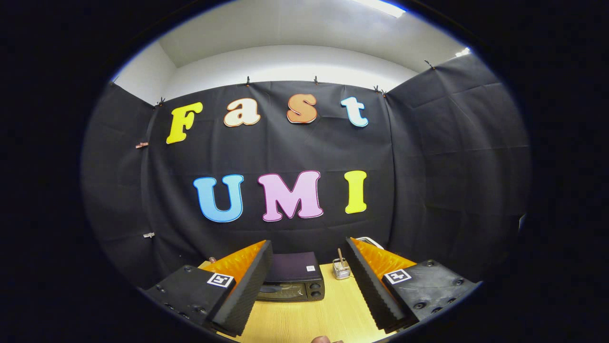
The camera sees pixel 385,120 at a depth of 1026 mm.
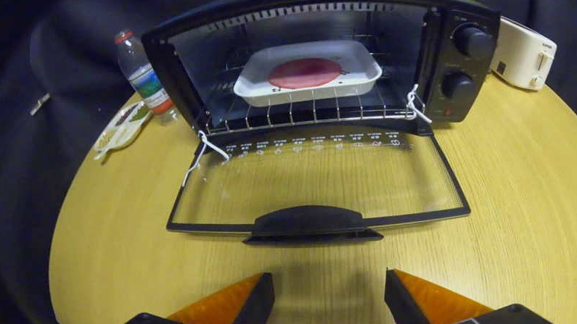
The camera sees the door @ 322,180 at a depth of 238 mm.
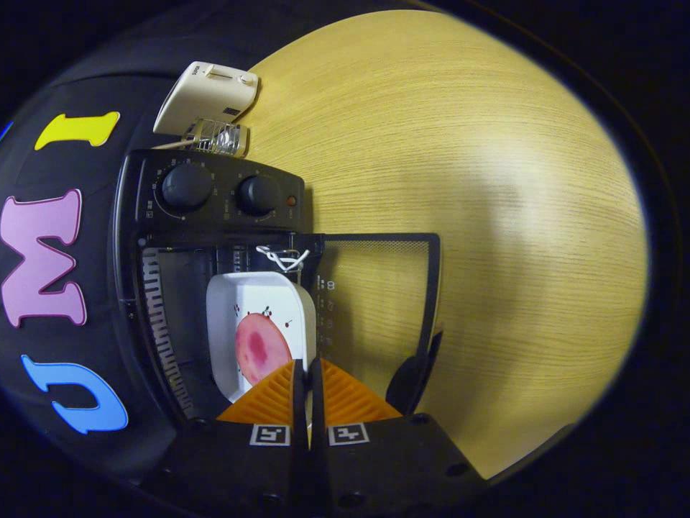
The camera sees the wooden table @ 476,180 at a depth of 158 mm.
